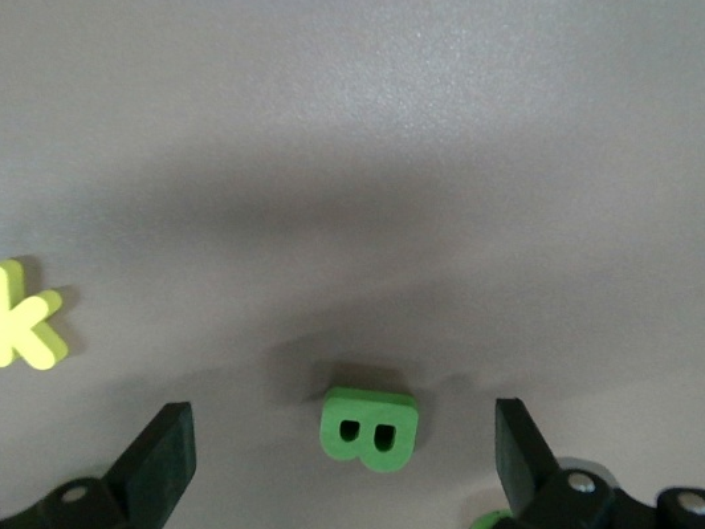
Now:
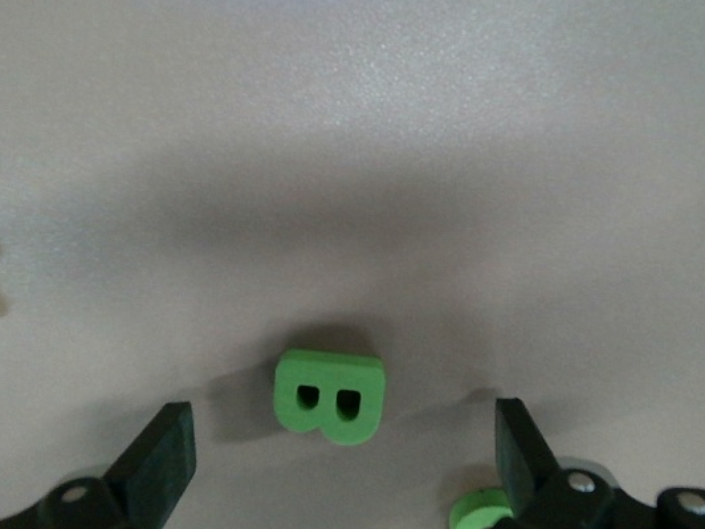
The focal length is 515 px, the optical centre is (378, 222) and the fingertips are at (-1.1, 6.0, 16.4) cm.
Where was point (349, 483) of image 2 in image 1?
[382, 504]
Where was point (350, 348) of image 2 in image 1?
[382, 377]
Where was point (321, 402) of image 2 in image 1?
[361, 435]
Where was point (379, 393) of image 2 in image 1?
[412, 428]
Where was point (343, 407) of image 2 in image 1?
[380, 439]
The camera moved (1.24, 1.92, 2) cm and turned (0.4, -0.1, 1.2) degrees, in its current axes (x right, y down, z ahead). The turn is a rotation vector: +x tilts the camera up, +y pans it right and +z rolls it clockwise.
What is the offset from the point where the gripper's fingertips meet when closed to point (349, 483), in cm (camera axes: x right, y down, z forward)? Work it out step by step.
In image 1: (382, 504)
Lens distortion: small
Without the rotation = (382, 504) rotated by (-0.4, 0.1, -1.2) degrees = (389, 509)
Parallax in x = 389 - 349 = 40 px
Pixels from centre = 389 - 378 = 11 px
Depth = (focal length * move right - pixels from centre * move ahead) / parallax = (515 * 1.24 - 11 * 2) / 40 = (638.6 - 22) / 40 = 616.6 / 40 = 15.4 cm
Right of the camera = (x - centre x) * depth / focal length = (349 - 378) * 15.4 / 515 = -0.9 cm
Down from the camera = (y - centre y) * depth / focal length = (483 - 222) * 15.4 / 515 = 7.8 cm
Offset = (right, down, depth) - fingertips = (-0.9, 7.8, 15.4) - (-1.1, 6.0, 16.4) = (0.2, 1.8, -1.0) cm
Between the fingers? maybe
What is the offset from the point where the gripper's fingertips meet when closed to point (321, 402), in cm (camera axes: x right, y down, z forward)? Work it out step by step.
In image 1: (361, 435)
Lens distortion: small
Without the rotation = (361, 435) rotated by (-0.4, 0.1, -1.2) degrees = (366, 440)
Parallax in x = 366 - 321 = 45 px
Pixels from centre = 366 - 378 = -12 px
Depth = (focal length * move right - pixels from centre * move ahead) / parallax = (515 * 1.24 - (-12) * 2) / 45 = (638.6 - (-24)) / 45 = 662.6 / 45 = 14.7 cm
Right of the camera = (x - centre x) * depth / focal length = (321 - 378) * 14.7 / 515 = -1.6 cm
Down from the camera = (y - centre y) * depth / focal length = (402 - 222) * 14.7 / 515 = 5.1 cm
Offset = (right, down, depth) - fingertips = (-1.6, 5.1, 14.7) - (-1.1, 6.0, 16.4) = (-0.5, -0.9, -1.7) cm
Between the fingers? yes
